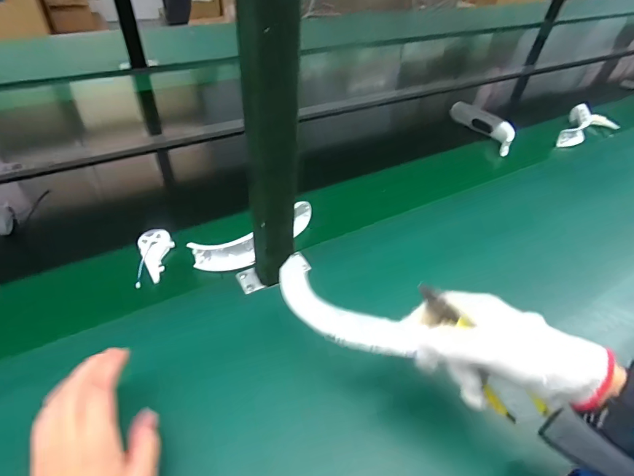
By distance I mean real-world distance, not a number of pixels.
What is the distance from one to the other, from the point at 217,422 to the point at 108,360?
0.422 feet

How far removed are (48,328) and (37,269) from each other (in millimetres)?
174

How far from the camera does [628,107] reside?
1.379m

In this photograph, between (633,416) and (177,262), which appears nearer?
(633,416)

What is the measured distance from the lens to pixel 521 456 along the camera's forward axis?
0.398 m

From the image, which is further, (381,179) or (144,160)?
(144,160)

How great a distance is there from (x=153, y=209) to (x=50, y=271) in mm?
403

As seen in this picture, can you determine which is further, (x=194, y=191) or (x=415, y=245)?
(x=194, y=191)

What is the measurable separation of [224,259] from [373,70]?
2185mm

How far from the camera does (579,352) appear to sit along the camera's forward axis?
31.2 centimetres

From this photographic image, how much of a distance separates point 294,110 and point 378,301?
0.476 metres

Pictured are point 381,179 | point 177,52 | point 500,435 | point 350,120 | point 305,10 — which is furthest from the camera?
point 350,120

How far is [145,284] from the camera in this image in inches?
20.34

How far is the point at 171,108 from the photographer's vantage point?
4.161 ft

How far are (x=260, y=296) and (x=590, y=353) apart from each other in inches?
13.91

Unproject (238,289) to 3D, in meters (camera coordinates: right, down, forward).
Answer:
(-0.108, 0.070, 0.501)

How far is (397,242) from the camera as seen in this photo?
2.366ft

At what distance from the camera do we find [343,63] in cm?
236.0

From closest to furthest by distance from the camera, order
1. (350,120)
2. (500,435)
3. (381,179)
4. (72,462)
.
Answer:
(72,462) < (500,435) < (381,179) < (350,120)

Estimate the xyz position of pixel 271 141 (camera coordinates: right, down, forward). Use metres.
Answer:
(-0.046, -0.098, 0.370)

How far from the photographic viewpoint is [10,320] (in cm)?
93.0

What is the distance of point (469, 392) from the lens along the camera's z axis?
1.157 ft

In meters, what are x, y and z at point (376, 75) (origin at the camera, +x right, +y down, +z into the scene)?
(0.384, -1.049, 2.370)
